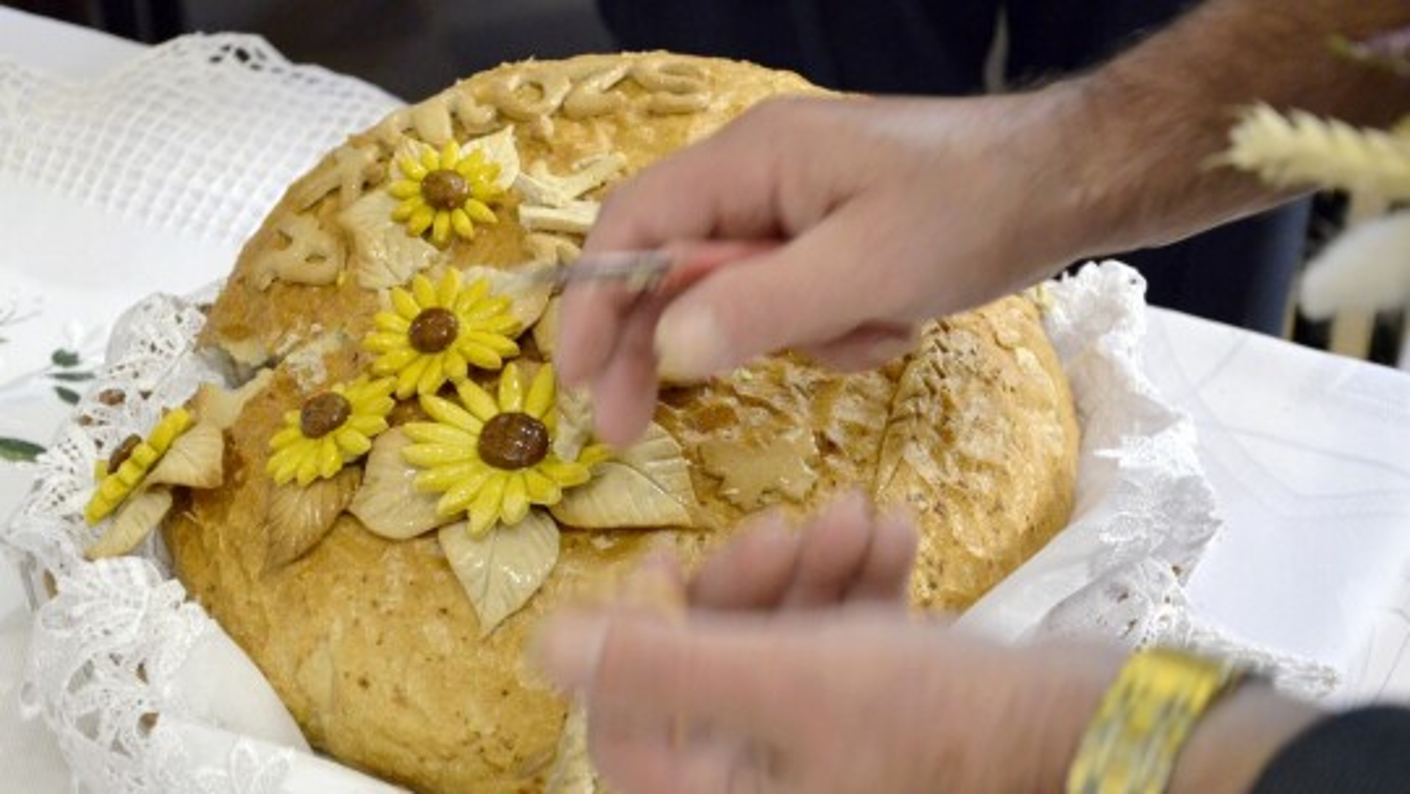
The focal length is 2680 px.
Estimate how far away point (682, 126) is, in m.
0.986
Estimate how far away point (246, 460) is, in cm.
92.1
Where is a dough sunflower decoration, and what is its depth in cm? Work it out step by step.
Pixel: (515, 484)
Opposite edges: (353, 497), (688, 476)
Span in the image = √((688 − 353)² + (497 − 476)²) = 336 px
Real span ≈ 11.0 cm
Distance = focal length × real span ÷ span in the image = 2680 × 11.0 ÷ 336 = 87.7 cm
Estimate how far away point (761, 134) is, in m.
0.847
